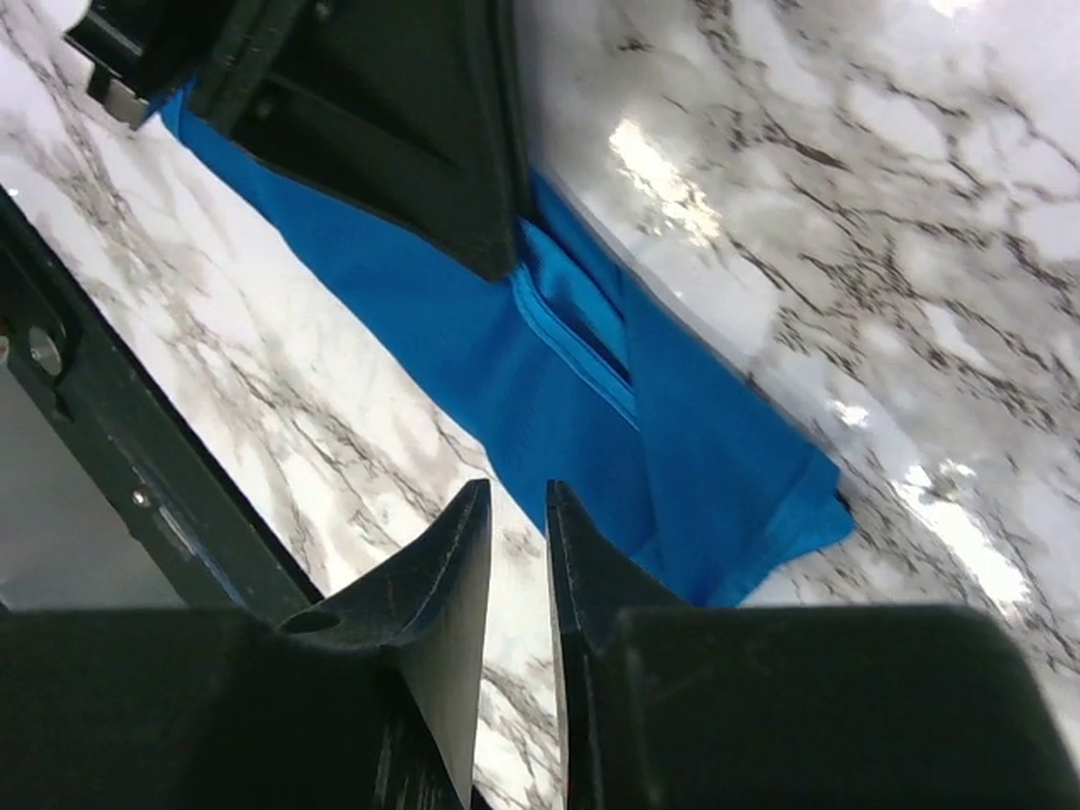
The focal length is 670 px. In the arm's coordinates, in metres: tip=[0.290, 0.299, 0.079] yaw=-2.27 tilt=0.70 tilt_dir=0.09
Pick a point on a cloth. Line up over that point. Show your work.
Cloth: pixel (579, 383)
Going straight down, the gripper lands at: (613, 417)
Error right in the image: about -0.011 m
Error up in the image: about 0.008 m
Image right, in the arm's axes = (cos(yaw), sin(yaw)) = (cos(-2.27), sin(-2.27)) = (-0.644, -0.765)
Image up, in the arm's axes = (-sin(yaw), cos(yaw)) = (0.765, -0.644)
Move = error right * image right + error up * image up = -0.011 * (-0.644, -0.765) + 0.008 * (0.765, -0.644) = (0.013, 0.003) m
New position = tip + move = (0.290, 0.299) + (0.013, 0.003) = (0.303, 0.302) m
Distance to move = sqrt(0.013^2 + 0.003^2) = 0.013 m
Lined up before the move (within 0.02 m)? 0.013 < 0.02, so yes
